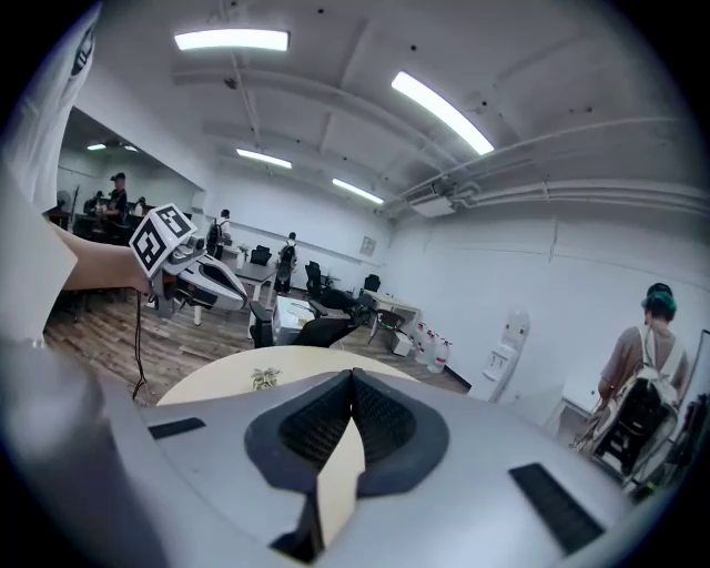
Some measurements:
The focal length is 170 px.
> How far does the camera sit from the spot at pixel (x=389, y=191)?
The spot at pixel (x=389, y=191) sits about 3.60 meters away.
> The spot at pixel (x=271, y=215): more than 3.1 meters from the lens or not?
Yep.
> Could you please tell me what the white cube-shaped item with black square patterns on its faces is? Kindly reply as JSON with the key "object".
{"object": "fiducial marker cube"}
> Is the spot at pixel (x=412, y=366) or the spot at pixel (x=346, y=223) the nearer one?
The spot at pixel (x=412, y=366), I think.
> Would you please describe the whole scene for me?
This is a wide fisheye view of a bright room with white walls, a wood-look floor and long ceiling lights. Several people are standing around the room, some wearing backpacks, among desks and office chairs. In the foreground, a gripper is held over a light-coloured round-edged table, and another hand-held gripper is visible on the left.
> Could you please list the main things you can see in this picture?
I can see grippers, a patterned marker cube, a light-coloured table, a small green plant, office chairs, desks, several people, backpacks, a white water dispenser, large water bottles and ceiling lights.
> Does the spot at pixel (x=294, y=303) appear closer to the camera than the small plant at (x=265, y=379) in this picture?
Nope.
